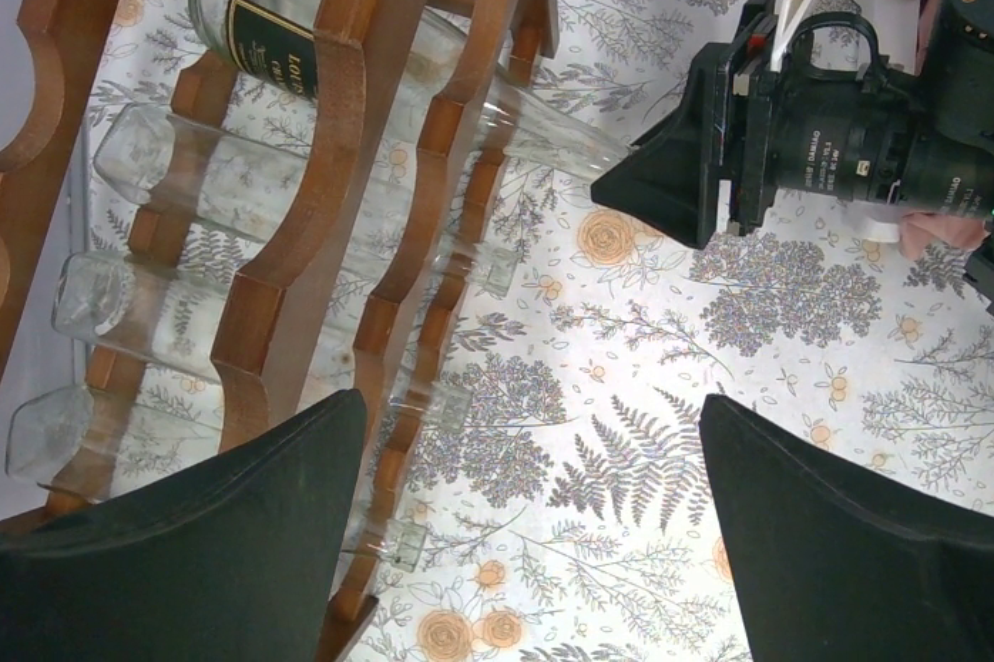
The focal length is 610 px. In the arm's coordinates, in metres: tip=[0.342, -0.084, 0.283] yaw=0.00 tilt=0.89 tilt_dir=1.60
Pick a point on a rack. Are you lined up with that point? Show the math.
Rack: pixel (370, 13)
Spot straight below the gripper: (557, 362)
Error right in the image ≈ -0.048 m
Error up in the image ≈ 0.108 m
Image right, in the arm's axes = (cos(yaw), sin(yaw)) = (cos(0.00), sin(0.00)) = (1.000, 0.000)
Image up, in the arm's axes = (-sin(yaw), cos(yaw)) = (0.000, 1.000)
Move = error right × image right + error up × image up = -0.048 × (1.000, 0.000) + 0.108 × (0.000, 1.000) = (-0.048, 0.108) m
Goal = tip + move = (0.342, -0.084) + (-0.048, 0.108) = (0.294, 0.024) m
Distance to move = √((-0.048)² + 0.108²) = 0.118 m
Lined up (within 0.02 m)? 0.118 ≥ 0.02, so no
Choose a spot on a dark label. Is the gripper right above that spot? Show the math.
Dark label: pixel (271, 43)
Spot straight below the gripper: (557, 362)
Error right in the image ≈ -0.154 m
Error up in the image ≈ 0.177 m
Image right, in the arm's axes = (cos(yaw), sin(yaw)) = (cos(0.00), sin(0.00)) = (1.000, 0.000)
Image up, in the arm's axes = (-sin(yaw), cos(yaw)) = (0.000, 1.000)
Move = error right × image right + error up × image up = -0.154 × (1.000, 0.000) + 0.177 × (0.000, 1.000) = (-0.154, 0.177) m
Goal = tip + move = (0.342, -0.084) + (-0.154, 0.177) = (0.188, 0.093) m
Distance to move = √((-0.154)² + 0.177²) = 0.235 m
Lined up (within 0.02 m)? 0.235 ≥ 0.02, so no
